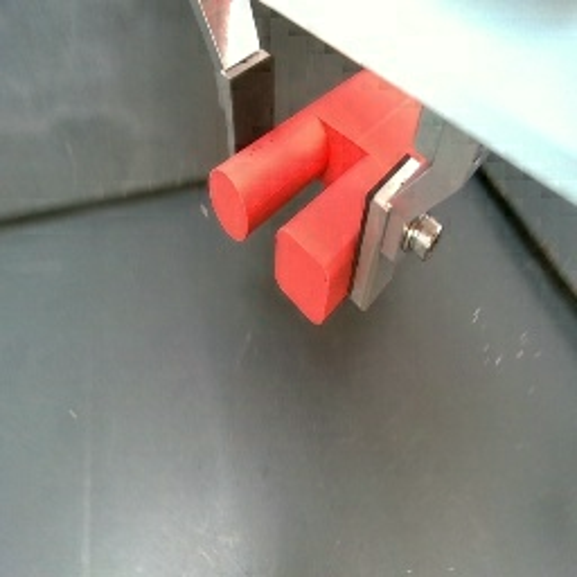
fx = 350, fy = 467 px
camera to the point at x=318, y=174 distance pls
Answer in centimeters. Answer: 17.5
Give the range difference of the point at x=503, y=289 relative to the point at x=185, y=402. Answer in centimeters. Answer: 3.7
Identify whichever of the point at x=521, y=460 and the point at x=287, y=34 lies farther from the camera. Answer: point at x=287, y=34
